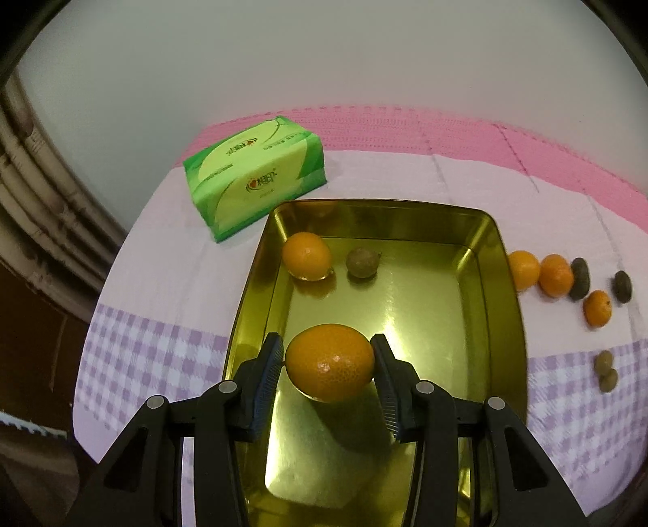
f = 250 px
(1) Which of these two is further from the camera: the green tissue pack @ (255, 183), the gold tin tray @ (508, 285)?
Solution: green tissue pack
(2) Range to the small brown round fruit @ (362, 262) in cm? Leave out the unit.
Solution: 18.5
(3) If I'm looking through this camera, how far away is the cloth @ (162, 243) in cm? Leave out the unit.
Solution: 25.2
(4) Which one's further back, the surface at (173, 121) or the surface at (179, 388)?
Solution: surface at (173, 121)
(5) When you look at this picture and think about how far things are from the camera, which would you say is nearer, the surface at (256, 139) or the surface at (534, 315)?
Solution: surface at (534, 315)
(6) am i right that the surface at (375, 82) is further from camera than the surface at (297, 327)
Solution: yes
